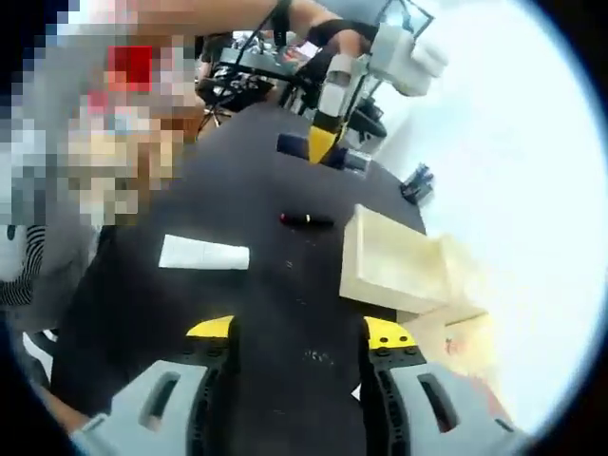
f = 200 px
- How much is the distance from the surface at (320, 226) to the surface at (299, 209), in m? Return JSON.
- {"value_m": 0.049}
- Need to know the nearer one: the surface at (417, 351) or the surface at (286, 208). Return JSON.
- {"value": "surface at (417, 351)"}
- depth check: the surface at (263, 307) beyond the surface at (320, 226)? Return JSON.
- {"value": false}
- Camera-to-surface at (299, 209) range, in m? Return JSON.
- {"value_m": 0.366}
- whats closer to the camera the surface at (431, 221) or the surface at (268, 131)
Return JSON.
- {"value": "surface at (268, 131)"}
